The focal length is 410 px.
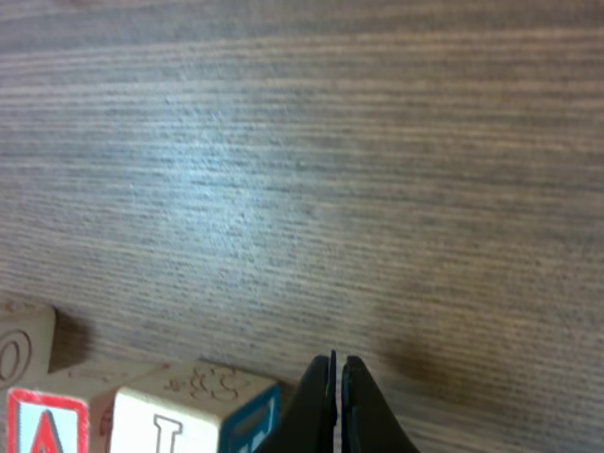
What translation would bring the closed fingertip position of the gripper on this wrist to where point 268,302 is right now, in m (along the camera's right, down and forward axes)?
(-0.018, -0.013, 0.026)

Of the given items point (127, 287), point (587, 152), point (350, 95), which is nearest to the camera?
point (587, 152)

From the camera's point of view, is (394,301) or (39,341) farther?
(39,341)

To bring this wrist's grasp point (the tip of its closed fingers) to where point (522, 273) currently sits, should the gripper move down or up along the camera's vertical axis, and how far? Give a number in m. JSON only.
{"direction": "up", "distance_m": 0.023}

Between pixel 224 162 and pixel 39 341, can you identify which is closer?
pixel 224 162

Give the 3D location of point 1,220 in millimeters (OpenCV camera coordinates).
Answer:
(-115, -2, 166)

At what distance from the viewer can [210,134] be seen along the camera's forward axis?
0.13 metres

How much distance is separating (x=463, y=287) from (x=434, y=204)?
0.02 m

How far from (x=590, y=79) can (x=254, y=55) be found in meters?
0.09

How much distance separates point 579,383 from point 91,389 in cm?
12.3

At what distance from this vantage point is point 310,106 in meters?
0.12

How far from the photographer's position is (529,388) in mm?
92

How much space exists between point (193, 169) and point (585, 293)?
113mm

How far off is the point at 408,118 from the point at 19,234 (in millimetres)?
149

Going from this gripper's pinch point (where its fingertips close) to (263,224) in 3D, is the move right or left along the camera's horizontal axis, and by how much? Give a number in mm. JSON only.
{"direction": "left", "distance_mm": 19}

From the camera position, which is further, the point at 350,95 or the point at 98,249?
the point at 98,249

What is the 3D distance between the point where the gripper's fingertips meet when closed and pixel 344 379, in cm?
1.3

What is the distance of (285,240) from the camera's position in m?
0.12

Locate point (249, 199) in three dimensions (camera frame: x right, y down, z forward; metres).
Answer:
(-0.015, -0.008, 0.123)

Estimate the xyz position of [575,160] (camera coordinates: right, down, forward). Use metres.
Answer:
(0.064, -0.015, 0.089)

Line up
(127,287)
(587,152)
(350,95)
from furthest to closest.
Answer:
(127,287)
(350,95)
(587,152)

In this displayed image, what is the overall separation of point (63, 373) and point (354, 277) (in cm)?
9.0

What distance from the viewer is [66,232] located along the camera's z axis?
15.3cm

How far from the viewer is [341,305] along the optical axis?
0.365 feet

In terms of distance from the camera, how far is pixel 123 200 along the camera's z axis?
143mm

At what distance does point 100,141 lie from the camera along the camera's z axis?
148 mm

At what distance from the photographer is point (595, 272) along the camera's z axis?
0.09m
